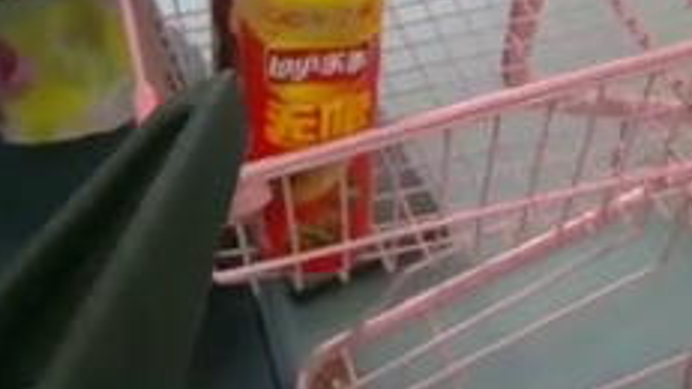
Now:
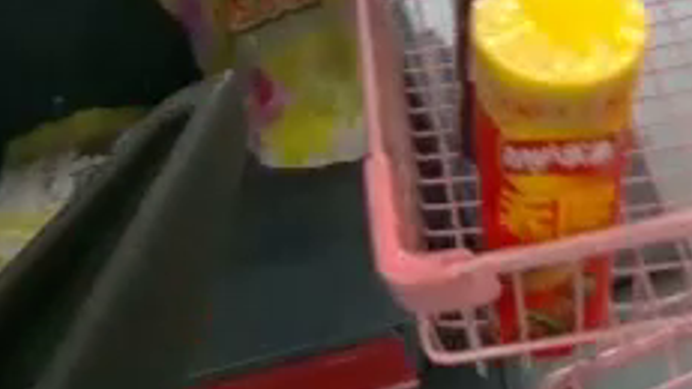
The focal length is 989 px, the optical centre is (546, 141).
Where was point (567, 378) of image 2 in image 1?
[336, 349]
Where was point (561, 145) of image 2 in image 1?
[321, 54]
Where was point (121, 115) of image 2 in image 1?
out of view
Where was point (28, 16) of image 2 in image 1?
out of view
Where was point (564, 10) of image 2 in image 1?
out of view
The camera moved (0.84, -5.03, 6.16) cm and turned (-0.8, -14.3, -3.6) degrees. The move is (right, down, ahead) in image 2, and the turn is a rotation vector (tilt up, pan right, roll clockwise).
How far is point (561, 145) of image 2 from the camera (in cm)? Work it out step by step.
Same point in image 1: (321, 54)
Lens distortion: small
Corrected for the turn = (321, 54) rotated by (0.8, 14.3, 3.6) degrees = (577, 36)
Disparity in y = 36 - 145 = -109 px
Pixels from centre = 36 - 141 = -105 px
Depth = (focal length × move down - pixels from centre × move ahead) / disparity = (989 × (-5.03) - (-105) × 6.16) / (-109) = (-4974.67 - (-646.8)) / (-109) = -4327.87 / (-109) = 39.7 cm
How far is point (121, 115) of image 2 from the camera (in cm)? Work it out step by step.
Same point in image 1: out of view, so can't triangulate
Depth ≈ 82.0 cm
